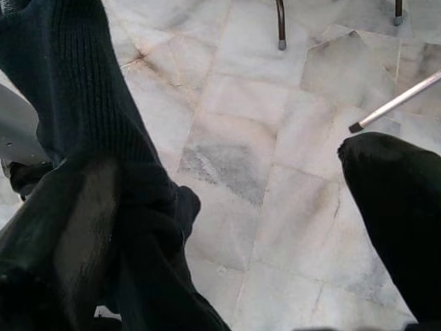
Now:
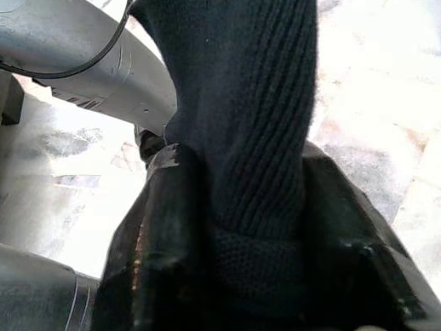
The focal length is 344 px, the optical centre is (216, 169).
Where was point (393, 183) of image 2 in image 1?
[258, 171]
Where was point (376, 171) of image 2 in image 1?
[243, 162]
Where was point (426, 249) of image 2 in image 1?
[290, 220]
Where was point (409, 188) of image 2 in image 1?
[270, 172]
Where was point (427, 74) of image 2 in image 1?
[269, 75]
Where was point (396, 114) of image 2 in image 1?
[251, 112]
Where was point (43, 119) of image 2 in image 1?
out of view
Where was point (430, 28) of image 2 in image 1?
[265, 36]
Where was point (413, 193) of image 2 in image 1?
[273, 176]
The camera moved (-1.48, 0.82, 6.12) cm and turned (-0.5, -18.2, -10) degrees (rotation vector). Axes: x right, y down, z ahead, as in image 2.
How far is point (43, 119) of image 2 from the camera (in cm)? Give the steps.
Same point in image 1: out of view, so can't triangulate
Depth ≈ 104.1 cm
